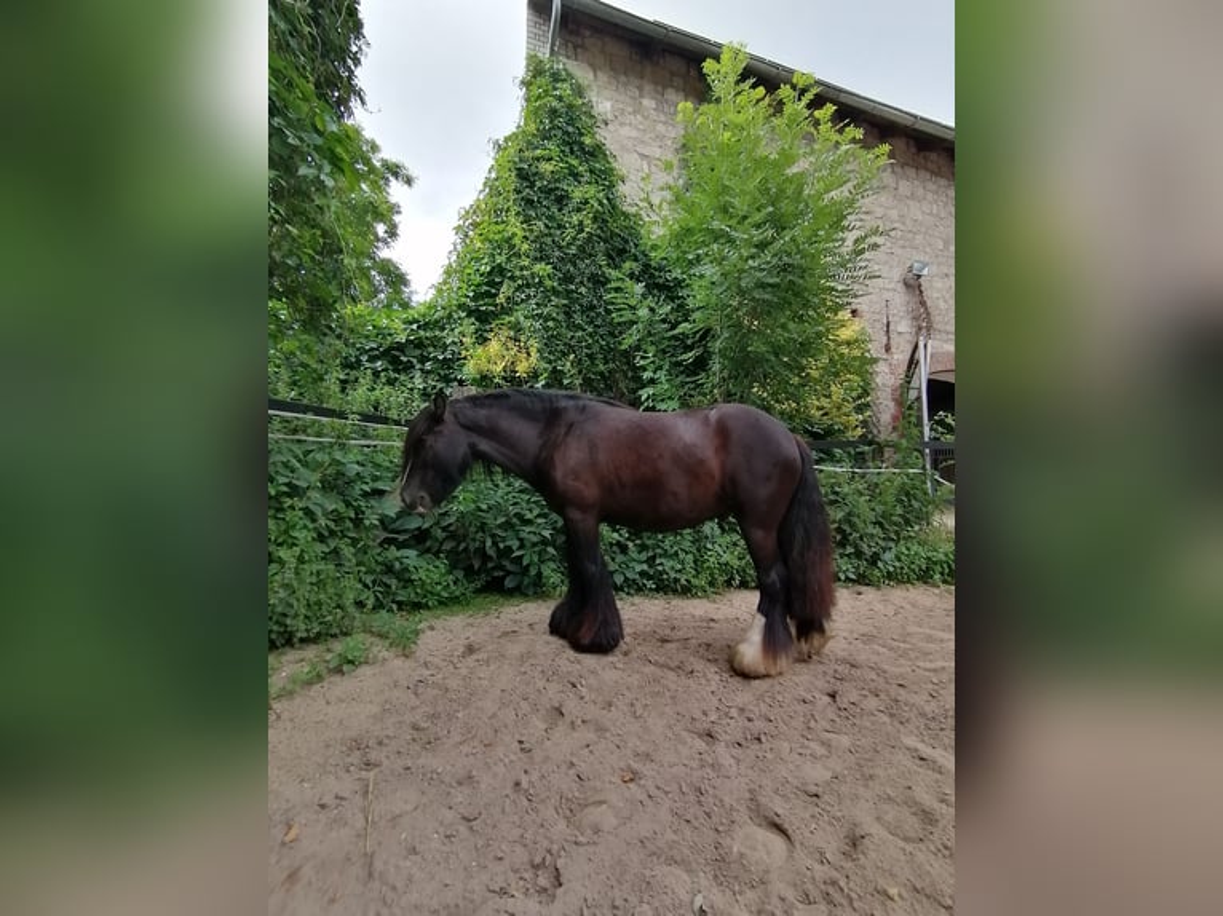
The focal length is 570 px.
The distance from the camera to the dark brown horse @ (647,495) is 2913 mm.
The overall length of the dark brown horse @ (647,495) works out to 2256 mm.
